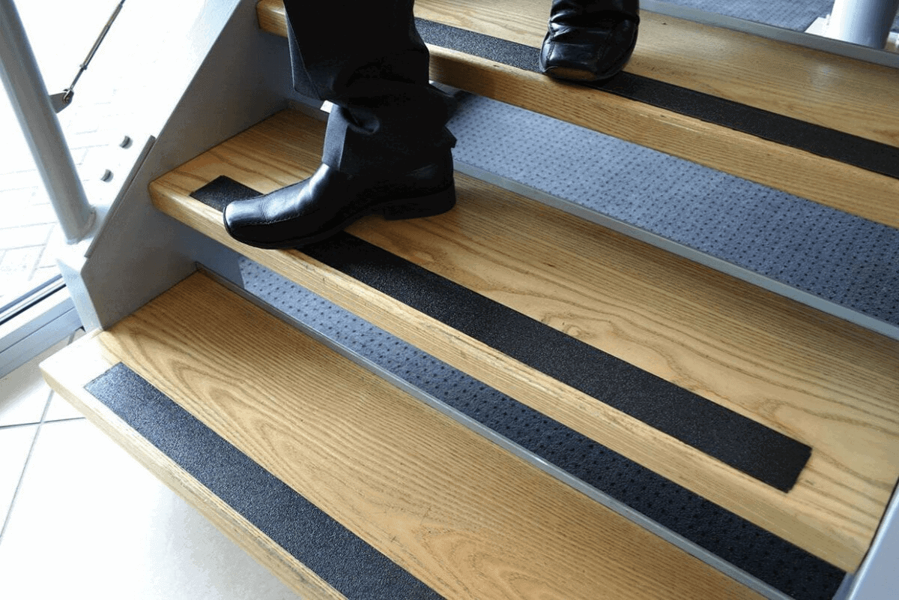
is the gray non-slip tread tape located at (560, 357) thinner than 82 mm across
Yes
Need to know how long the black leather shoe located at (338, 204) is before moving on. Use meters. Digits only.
0.289
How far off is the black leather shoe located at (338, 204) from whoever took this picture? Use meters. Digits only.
1.575
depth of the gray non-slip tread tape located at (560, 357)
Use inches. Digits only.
56.0
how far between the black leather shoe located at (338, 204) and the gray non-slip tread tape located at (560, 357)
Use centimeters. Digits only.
35.5
